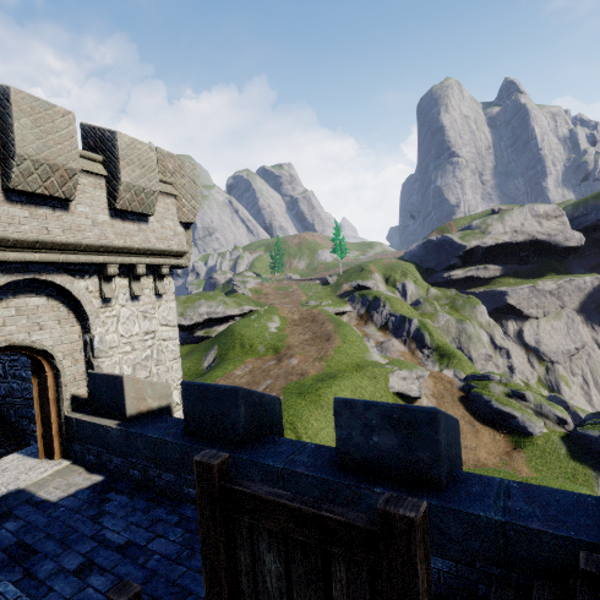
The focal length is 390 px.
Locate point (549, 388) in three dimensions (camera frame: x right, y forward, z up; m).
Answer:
(37.04, 62.60, -13.31)

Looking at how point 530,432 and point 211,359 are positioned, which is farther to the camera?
point 211,359

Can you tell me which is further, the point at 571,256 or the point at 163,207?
the point at 571,256

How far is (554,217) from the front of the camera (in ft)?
229

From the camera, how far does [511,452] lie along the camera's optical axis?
3542 cm

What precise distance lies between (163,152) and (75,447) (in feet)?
27.5

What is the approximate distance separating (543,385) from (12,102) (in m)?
72.0

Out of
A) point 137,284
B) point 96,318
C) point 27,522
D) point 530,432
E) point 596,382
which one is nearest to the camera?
point 27,522

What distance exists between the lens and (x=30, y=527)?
6.06 m

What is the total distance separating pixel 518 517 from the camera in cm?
426

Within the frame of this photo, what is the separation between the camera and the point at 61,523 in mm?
6124

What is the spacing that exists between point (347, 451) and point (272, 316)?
50.8 metres

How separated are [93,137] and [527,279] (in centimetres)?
7584

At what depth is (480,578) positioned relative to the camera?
4.38 metres

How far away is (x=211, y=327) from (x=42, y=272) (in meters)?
51.4

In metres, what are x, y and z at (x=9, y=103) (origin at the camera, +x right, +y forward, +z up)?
(-5.22, 6.55, 3.52)

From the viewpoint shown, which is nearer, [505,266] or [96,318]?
[96,318]

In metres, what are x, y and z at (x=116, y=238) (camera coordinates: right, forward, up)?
(-4.57, 9.33, 1.53)

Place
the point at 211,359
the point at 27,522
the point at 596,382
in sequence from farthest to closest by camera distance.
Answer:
the point at 596,382
the point at 211,359
the point at 27,522

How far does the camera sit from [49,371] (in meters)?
8.39

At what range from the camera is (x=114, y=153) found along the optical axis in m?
8.93

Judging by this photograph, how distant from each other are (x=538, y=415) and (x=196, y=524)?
39.5 m

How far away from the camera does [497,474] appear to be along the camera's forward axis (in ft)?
83.6
